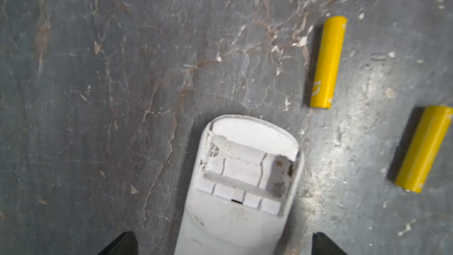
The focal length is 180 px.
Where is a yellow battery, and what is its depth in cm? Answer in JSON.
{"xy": [330, 52], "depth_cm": 9.4}
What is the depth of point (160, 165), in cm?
12.0
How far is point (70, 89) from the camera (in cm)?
12.2
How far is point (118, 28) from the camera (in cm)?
11.4
